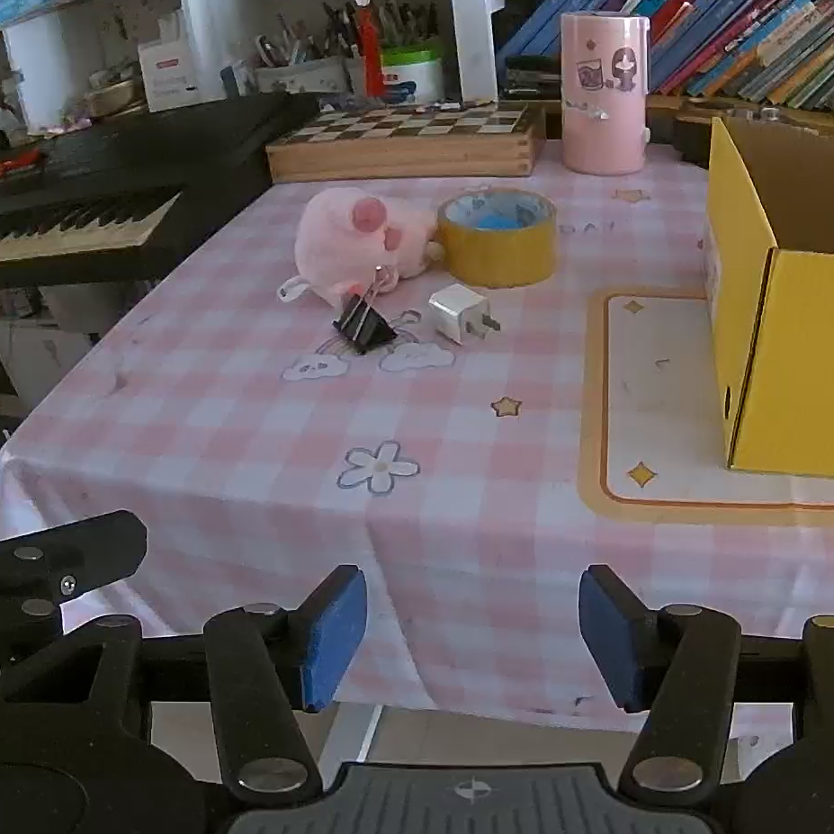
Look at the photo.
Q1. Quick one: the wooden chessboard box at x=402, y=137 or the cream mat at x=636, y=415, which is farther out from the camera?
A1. The wooden chessboard box.

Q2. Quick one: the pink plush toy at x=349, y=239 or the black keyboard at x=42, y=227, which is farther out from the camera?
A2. The black keyboard.

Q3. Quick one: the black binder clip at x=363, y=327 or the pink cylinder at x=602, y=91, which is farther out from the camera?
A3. The pink cylinder.

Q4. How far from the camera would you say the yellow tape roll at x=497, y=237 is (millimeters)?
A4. 440 millimeters.

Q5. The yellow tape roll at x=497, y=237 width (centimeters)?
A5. 8.4 centimeters.

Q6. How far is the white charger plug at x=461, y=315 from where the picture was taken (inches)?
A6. 15.6 inches.

